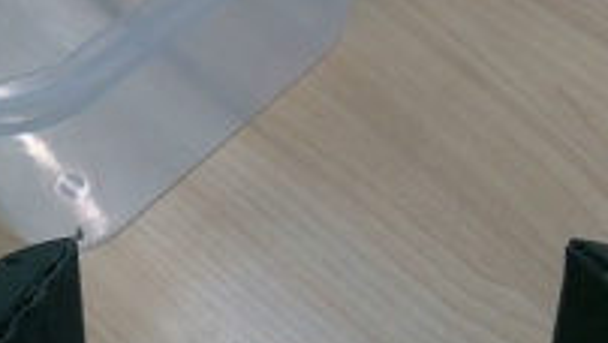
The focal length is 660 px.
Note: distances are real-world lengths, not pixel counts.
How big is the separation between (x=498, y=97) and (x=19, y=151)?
202 millimetres

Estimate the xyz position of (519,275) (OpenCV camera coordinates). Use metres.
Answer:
(0.082, 0.040, 0.254)

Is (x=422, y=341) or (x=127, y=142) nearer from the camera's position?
(x=422, y=341)

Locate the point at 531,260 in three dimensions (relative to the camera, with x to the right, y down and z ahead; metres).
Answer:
(0.088, 0.035, 0.258)

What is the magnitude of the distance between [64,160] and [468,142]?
165 millimetres

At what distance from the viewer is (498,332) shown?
0.790 ft

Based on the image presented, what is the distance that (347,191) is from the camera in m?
0.262

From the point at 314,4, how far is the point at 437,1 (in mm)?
69

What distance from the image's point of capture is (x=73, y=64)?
15.8cm

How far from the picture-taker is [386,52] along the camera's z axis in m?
0.301

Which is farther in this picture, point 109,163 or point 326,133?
point 326,133

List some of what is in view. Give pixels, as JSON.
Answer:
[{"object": "box", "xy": [76, 55]}]

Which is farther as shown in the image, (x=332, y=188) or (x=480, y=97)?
(x=480, y=97)

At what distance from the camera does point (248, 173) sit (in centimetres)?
26.1

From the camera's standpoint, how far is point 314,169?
0.265 meters

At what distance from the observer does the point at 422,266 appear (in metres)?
0.250

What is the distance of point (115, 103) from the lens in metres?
0.268

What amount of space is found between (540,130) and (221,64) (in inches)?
5.49
